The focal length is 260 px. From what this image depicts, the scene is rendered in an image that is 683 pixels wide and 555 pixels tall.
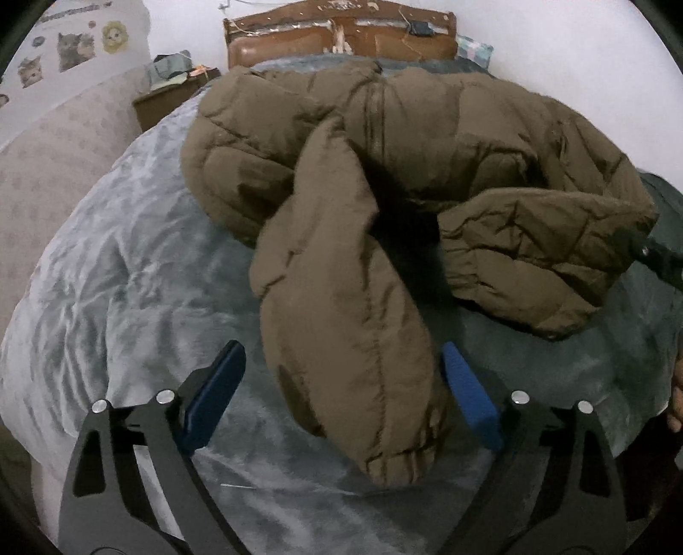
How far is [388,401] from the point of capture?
112 mm

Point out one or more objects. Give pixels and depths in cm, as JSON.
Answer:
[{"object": "brown padded jacket", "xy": [427, 141], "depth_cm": 26.5}]

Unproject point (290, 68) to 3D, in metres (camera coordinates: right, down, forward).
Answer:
(-0.318, -1.324, 1.266)

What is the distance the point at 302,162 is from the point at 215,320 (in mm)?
196

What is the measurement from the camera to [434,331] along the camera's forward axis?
0.266 m

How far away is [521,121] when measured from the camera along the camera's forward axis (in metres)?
0.263

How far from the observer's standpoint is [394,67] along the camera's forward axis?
54.08 inches

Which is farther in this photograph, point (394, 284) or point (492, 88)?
point (492, 88)

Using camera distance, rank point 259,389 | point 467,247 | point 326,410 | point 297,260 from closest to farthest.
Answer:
1. point 326,410
2. point 297,260
3. point 259,389
4. point 467,247

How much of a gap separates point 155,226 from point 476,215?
0.489 m

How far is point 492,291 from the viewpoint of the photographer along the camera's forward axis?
0.251 meters

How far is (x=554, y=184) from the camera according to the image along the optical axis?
11.31 inches

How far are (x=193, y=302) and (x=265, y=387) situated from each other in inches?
5.71

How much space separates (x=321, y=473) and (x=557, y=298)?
30.9cm

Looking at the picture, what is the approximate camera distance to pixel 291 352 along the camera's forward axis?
0.161 m

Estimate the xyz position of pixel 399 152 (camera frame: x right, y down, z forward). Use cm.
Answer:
(6.9, -14.3, 27.4)

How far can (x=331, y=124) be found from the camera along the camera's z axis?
203 millimetres

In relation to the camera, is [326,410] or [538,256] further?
[538,256]
